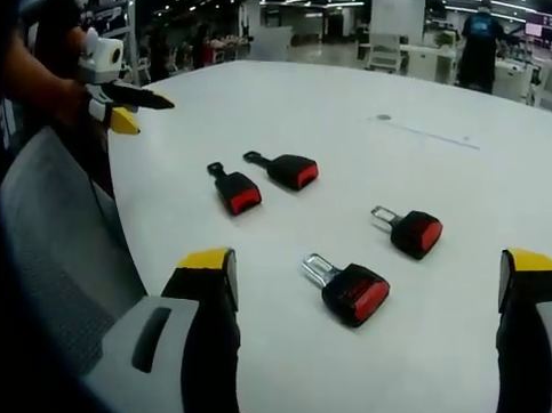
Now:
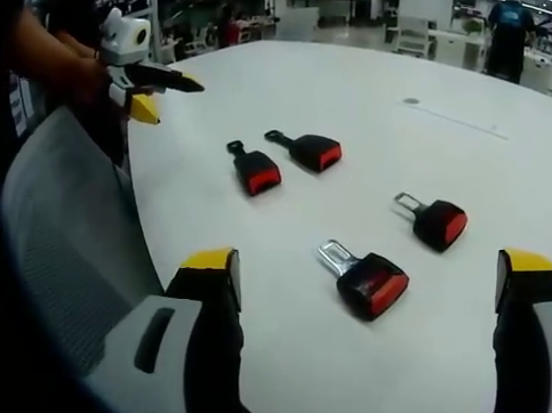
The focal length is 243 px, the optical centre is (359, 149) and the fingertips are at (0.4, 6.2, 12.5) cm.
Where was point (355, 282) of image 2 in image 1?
[339, 291]
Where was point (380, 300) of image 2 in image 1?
[363, 307]
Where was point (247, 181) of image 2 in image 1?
[229, 202]
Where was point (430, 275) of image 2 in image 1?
[410, 282]
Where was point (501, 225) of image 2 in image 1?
[479, 230]
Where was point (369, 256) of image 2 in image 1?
[350, 266]
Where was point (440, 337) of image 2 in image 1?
[425, 339]
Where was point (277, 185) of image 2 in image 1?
[257, 204]
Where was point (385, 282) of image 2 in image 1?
[367, 290]
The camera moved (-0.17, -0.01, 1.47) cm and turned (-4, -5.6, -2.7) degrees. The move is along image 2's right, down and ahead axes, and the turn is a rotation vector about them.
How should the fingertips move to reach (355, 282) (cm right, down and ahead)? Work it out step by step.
Same point in image 1: (339, 291)
Lens distortion: too large to triangulate
Depth ≈ 18.1 cm
Right of the camera ≈ -0.3 cm
Down from the camera ≈ 11.2 cm
Offset = (right, down, depth) − fingertips = (-0.3, 11.2, 18.1) − (0.4, 6.2, 12.5) = (-0.7, 5.0, 5.6) cm
Between the fingers? no
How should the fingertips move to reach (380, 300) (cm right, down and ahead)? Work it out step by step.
Same point in image 1: (363, 307)
Lens distortion: too large to triangulate
Depth ≈ 16.9 cm
Right of the camera ≈ 1.7 cm
Down from the camera ≈ 12.3 cm
Offset = (right, down, depth) − fingertips = (1.7, 12.3, 16.9) − (0.4, 6.2, 12.5) = (1.3, 6.1, 4.4) cm
Between the fingers? no
